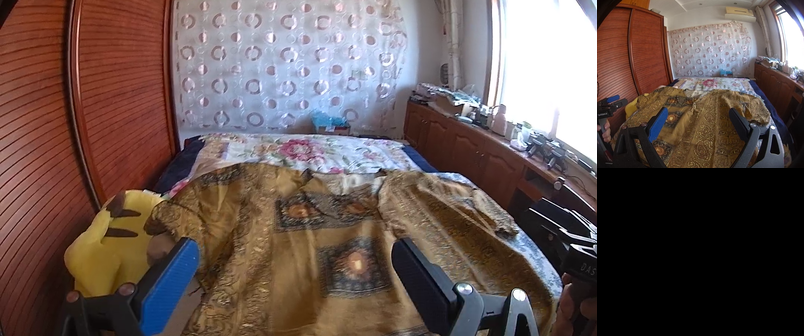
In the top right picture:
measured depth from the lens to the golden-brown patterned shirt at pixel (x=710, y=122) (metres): 0.26
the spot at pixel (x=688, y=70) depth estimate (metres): 2.33
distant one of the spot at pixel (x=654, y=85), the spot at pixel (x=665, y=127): spot at pixel (x=654, y=85)
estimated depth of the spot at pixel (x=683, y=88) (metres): 1.19
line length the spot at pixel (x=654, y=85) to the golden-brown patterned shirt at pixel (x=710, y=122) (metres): 1.09
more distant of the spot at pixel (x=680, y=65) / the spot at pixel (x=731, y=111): spot at pixel (x=680, y=65)
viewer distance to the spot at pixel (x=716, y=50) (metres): 1.92
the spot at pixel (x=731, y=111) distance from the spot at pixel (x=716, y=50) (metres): 2.11
